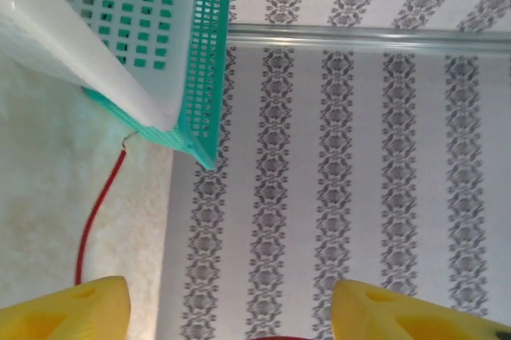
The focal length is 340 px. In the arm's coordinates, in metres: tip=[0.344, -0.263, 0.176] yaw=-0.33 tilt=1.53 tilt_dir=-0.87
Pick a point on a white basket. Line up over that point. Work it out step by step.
White basket: pixel (6, 3)
Going straight down, the gripper lands: left of the picture
Offset right in the picture ≈ 0.052 m
Offset up in the picture ≈ 0.051 m
Picture right, in the arm's axes = (cos(yaw), sin(yaw)) = (cos(-0.33), sin(-0.33)) = (0.946, -0.324)
Picture up, in the arm's axes = (-sin(yaw), cos(yaw)) = (0.324, 0.946)
Move = offset right · picture right + offset up · picture up = 0.052 · (0.946, -0.324) + 0.051 · (0.324, 0.946) = (0.066, 0.031) m
New position = tip + move = (0.344, -0.263) + (0.066, 0.031) = (0.410, -0.232) m
Length of the move = √(0.066² + 0.031²) = 0.073 m
Lined up before moving (within 0.02 m)? 0.073 ≥ 0.02, so no
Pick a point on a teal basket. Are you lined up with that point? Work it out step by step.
Teal basket: pixel (199, 125)
Going straight down, the gripper lands: left of the picture
Offset right in the picture ≈ 0.311 m
Offset up in the picture ≈ -0.296 m
Picture right, in the arm's axes = (cos(yaw), sin(yaw)) = (cos(-0.33), sin(-0.33)) = (0.946, -0.324)
Picture up, in the arm's axes = (-sin(yaw), cos(yaw)) = (0.324, 0.946)
Move = offset right · picture right + offset up · picture up = 0.311 · (0.946, -0.324) + (-0.296) · (0.324, 0.946) = (0.198, -0.381) m
New position = tip + move = (0.344, -0.263) + (0.198, -0.381) = (0.542, -0.644) m
Length of the move = √(0.198² + (-0.381)²) = 0.429 m
Lined up (within 0.02 m)? 0.429 ≥ 0.02, so no
